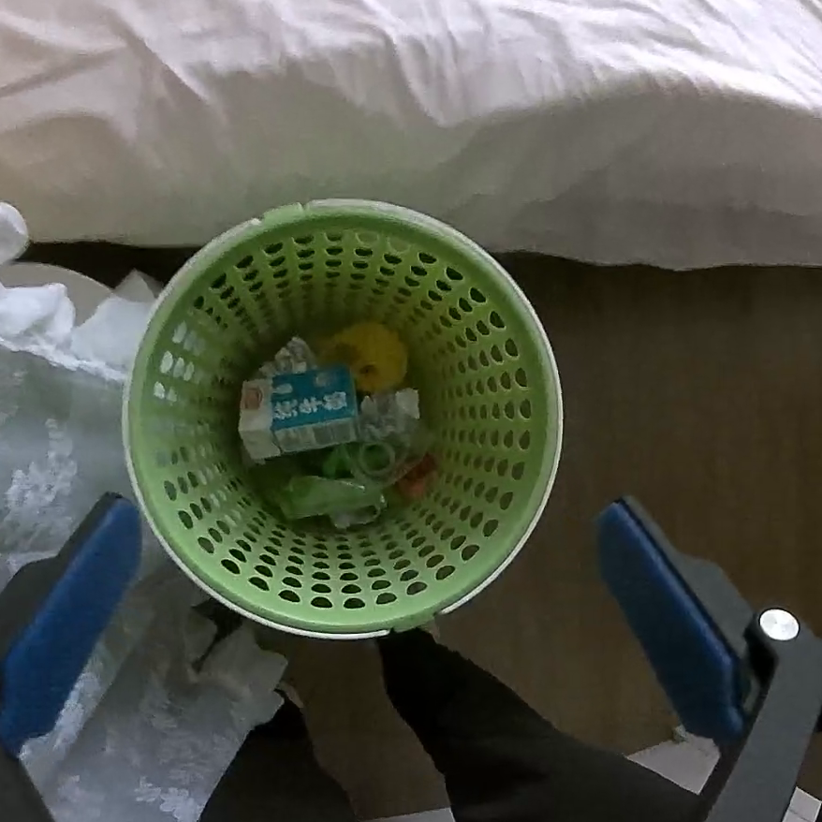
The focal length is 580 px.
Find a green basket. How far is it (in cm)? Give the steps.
Pixel: (500, 341)
Edge pixels: (143, 340), (547, 501)
Apparent size = √((547 - 143)² + (501 - 340)²) = 435 px
Physical size ≈ 26.2 cm
Distance from the camera = focal length × physical size / apparent size = 580 × 26.2 / 435 = 34.9 cm
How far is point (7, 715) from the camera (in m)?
0.059
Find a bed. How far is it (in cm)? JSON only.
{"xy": [378, 22], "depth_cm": 39.6}
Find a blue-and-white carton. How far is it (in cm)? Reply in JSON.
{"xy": [299, 415], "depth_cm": 49.8}
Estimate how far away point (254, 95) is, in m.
0.387
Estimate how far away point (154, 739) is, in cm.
41.0
